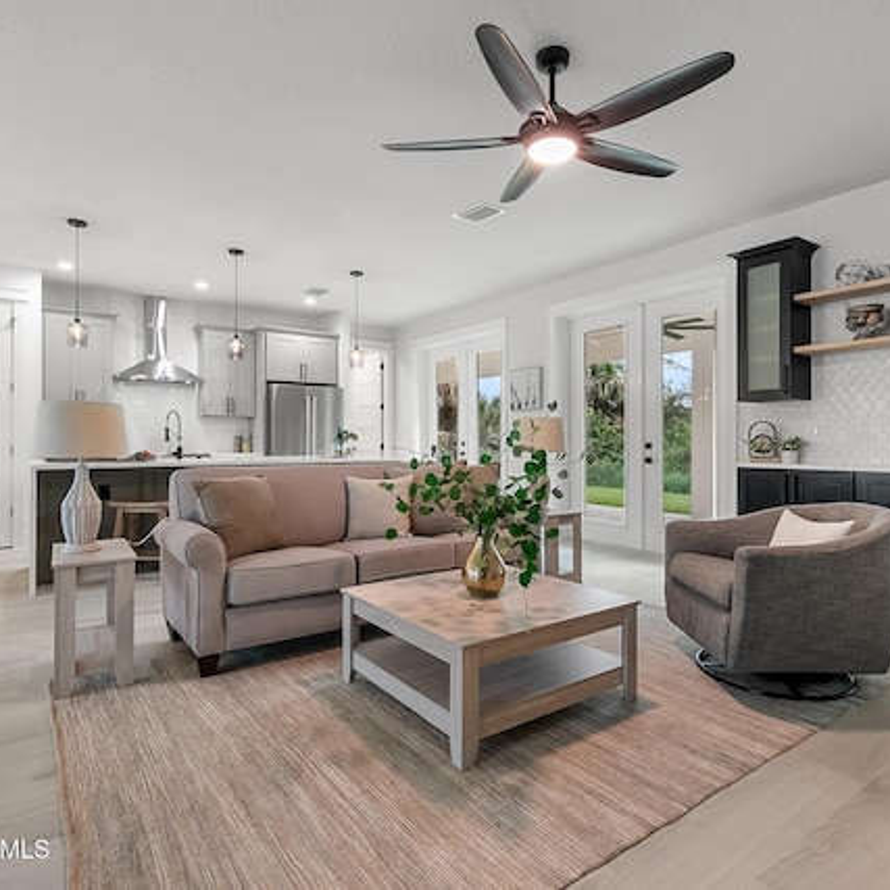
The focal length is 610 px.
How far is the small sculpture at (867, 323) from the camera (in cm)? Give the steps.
Edge pixels: (844, 320), (889, 321)
True span ~ 30.2 cm
Apparent span = sqrt((889 - 844)**2 + (321 - 320)**2) = 45 px
Depth = focal length * true span / apparent span = 610 * 30.2 / 45 = 409.4 cm
